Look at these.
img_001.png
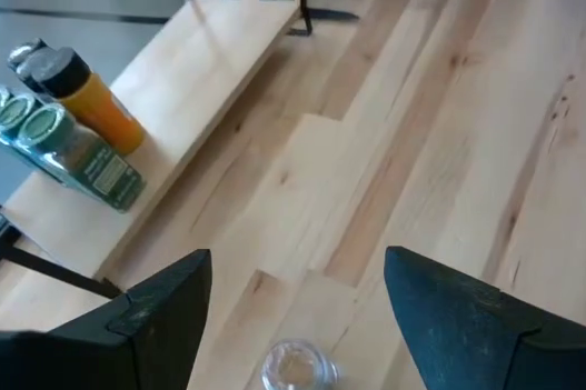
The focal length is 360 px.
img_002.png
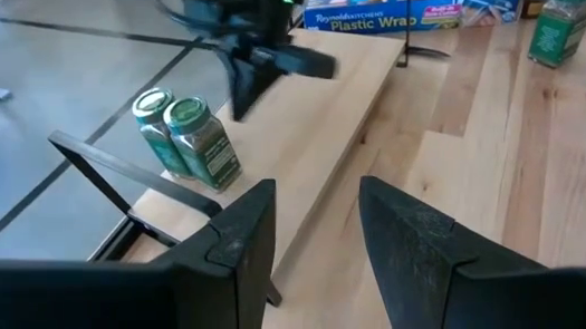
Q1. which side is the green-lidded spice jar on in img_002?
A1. right

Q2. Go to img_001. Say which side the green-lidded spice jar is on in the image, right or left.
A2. left

